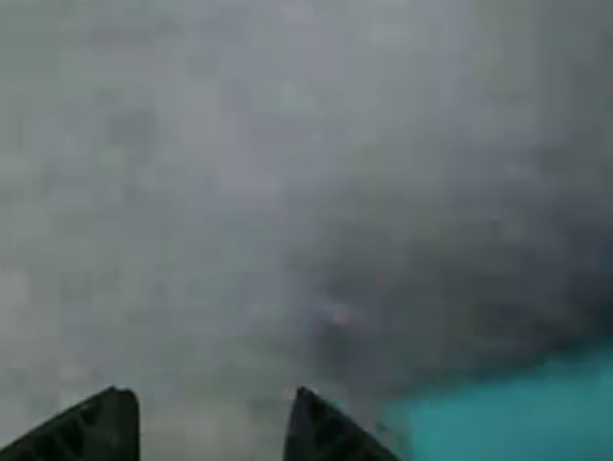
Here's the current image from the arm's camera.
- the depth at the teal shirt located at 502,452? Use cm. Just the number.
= 20.1
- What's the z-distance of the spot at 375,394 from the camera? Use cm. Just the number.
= 21.4
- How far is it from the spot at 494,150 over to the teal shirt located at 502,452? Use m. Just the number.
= 0.070
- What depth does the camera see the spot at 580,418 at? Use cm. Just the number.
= 19.9
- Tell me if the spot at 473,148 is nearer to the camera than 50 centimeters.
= yes
